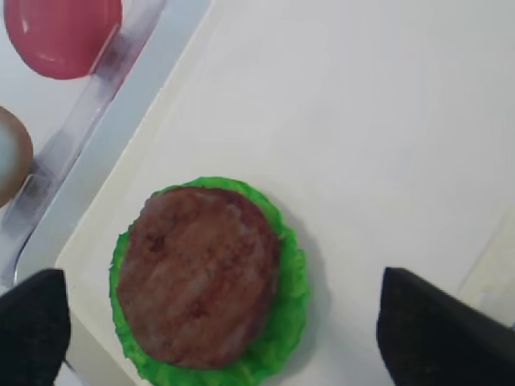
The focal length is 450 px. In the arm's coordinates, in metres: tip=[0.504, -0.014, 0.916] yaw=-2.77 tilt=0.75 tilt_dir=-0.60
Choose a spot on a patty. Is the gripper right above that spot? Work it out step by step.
Patty: pixel (198, 283)
Going straight down, the gripper lands at: (335, 299)
Gap right in the picture: about -0.049 m
Gap up in the picture: about 0.007 m
Picture right, in the arm's axes = (cos(yaw), sin(yaw)) = (cos(-2.77), sin(-2.77)) = (-0.932, -0.363)
Picture up, in the arm's axes = (-sin(yaw), cos(yaw)) = (0.363, -0.932)
Move = gap right * picture right + gap up * picture up = -0.049 * (-0.932, -0.363) + 0.007 * (0.363, -0.932) = (0.048, 0.011) m
New position = tip + move = (0.504, -0.014) + (0.048, 0.011) = (0.552, -0.003) m
Distance to move = sqrt(0.048^2 + 0.011^2) = 0.049 m
Lined up (within 0.02 m)? 0.049 >= 0.02, so no
